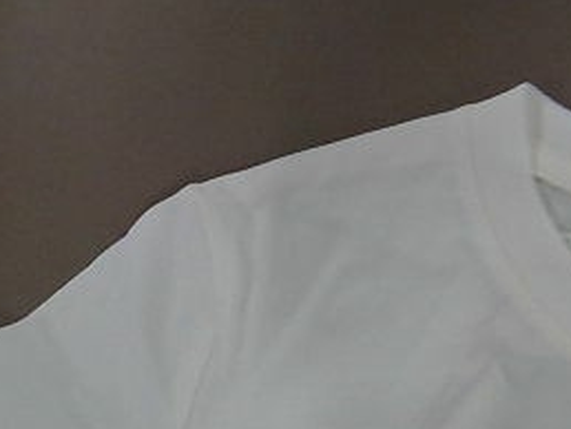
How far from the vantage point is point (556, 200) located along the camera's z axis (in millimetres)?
362

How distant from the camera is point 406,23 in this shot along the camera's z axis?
1.294 ft

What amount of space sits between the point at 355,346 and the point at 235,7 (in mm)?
148

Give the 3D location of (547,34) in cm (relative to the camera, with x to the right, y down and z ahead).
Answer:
(9.3, -6.5, 37.6)

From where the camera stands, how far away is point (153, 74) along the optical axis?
427 mm

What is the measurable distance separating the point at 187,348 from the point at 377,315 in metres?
0.075

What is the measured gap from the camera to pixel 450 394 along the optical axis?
0.360 meters

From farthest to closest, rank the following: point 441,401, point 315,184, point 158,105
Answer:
point 158,105 > point 315,184 > point 441,401

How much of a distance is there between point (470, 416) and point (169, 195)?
0.146 meters

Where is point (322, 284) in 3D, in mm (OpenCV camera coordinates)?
(13, 26, 382)

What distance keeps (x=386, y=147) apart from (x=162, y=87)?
0.329 feet

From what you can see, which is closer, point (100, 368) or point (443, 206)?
point (443, 206)

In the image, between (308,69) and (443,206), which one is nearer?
(443,206)

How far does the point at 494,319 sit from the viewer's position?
14.18 inches

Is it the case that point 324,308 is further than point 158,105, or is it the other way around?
point 158,105

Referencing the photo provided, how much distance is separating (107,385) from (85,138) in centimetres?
10.6

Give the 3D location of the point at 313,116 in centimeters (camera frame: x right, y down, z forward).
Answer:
(1.1, -3.8, 39.9)

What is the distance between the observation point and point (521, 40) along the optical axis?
0.378 meters

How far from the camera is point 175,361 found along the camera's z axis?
1.294 ft

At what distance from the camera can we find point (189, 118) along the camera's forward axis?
417 mm

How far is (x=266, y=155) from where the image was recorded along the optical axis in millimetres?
402

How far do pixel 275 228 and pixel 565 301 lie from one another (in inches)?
4.19

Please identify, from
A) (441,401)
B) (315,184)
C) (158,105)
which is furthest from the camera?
(158,105)
